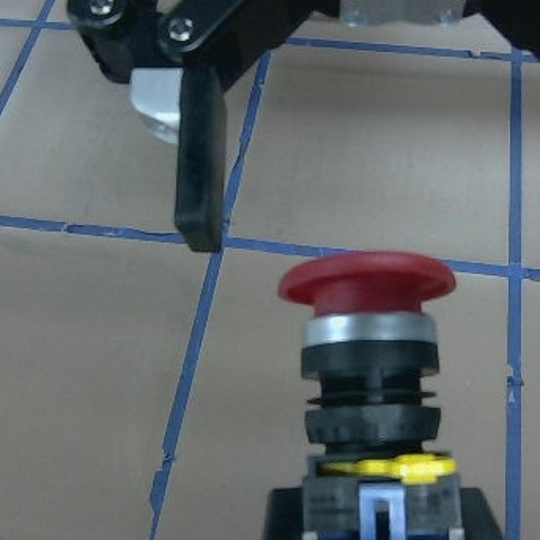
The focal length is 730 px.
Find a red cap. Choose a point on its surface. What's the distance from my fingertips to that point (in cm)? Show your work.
Where the fingertips would meet: at (374, 534), depth ~ 16.0 cm
Red cap: at (378, 281), depth ~ 14.6 cm
Forward = object depth - fingertip depth = 14.6 - 16.0 = -1.4 cm
Right of the fingertips ~ 0.0 cm
Down from the fingertips ~ -5.6 cm
Total distance = sqrt(forward**2 + right**2 + down**2) = sqrt((-1.4)**2 + 0.0**2 + (-5.6)**2) = 5.8 cm
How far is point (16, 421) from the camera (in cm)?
53.1
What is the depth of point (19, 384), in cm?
54.4
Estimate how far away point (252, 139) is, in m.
0.657
